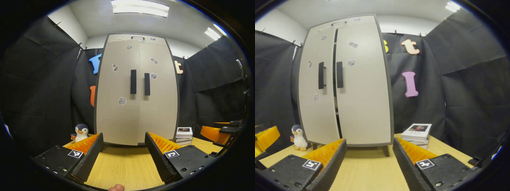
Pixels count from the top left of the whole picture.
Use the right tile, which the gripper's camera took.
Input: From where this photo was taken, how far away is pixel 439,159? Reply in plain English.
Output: About 6.8 cm.
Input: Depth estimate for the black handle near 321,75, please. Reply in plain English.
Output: Maybe 39.5 cm.
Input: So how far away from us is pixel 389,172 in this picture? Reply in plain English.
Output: Approximately 32.9 cm.
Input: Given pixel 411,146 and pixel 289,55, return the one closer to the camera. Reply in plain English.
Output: It's pixel 411,146.
